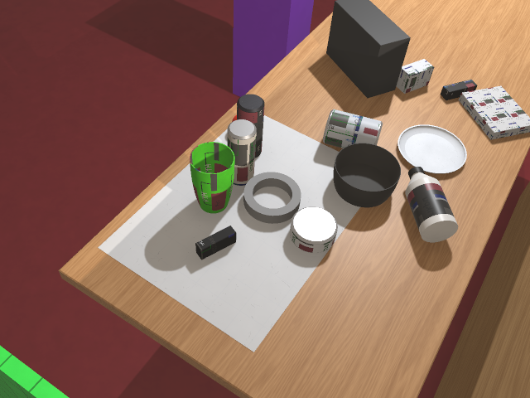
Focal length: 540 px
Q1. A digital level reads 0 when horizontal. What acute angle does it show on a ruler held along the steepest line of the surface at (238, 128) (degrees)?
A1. Approx. 0 degrees.

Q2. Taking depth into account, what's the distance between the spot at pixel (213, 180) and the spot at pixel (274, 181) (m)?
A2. Approx. 0.17 meters.

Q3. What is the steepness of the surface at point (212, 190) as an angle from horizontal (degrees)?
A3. Approx. 87 degrees.

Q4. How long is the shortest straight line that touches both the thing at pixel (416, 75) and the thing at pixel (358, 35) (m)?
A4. Approx. 0.01 meters.

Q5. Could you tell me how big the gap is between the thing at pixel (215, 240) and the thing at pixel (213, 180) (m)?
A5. Approx. 0.05 meters.

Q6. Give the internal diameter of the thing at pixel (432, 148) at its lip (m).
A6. Approx. 0.14 meters.

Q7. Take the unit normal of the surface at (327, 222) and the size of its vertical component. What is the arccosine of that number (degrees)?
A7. Approx. 0 degrees.

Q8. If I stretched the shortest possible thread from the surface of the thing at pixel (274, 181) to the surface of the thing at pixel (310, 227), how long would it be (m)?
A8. Approx. 0.01 meters.

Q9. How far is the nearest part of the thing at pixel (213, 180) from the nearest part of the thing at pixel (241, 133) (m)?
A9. Approx. 0.02 meters.

